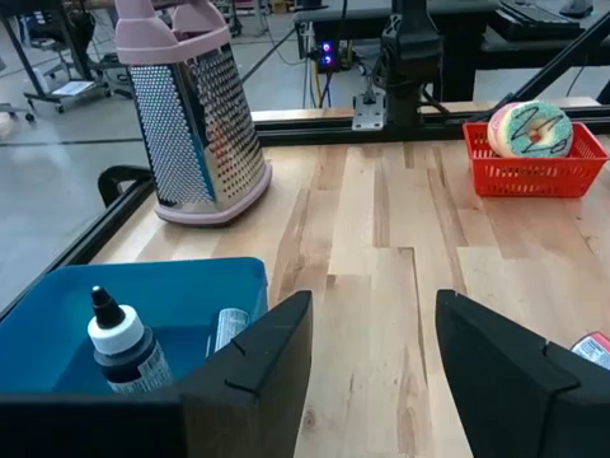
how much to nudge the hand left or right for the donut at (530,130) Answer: right 21.0 cm
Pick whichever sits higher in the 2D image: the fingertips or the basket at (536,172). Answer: the basket at (536,172)
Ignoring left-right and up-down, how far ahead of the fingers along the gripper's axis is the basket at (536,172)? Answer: 37.1 cm
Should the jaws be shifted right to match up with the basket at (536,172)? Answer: yes
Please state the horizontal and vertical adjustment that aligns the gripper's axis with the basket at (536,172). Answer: right 21.6 cm / down 4.0 cm
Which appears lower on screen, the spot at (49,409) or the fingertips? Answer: the spot at (49,409)
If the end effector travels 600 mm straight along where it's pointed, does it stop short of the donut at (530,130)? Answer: no
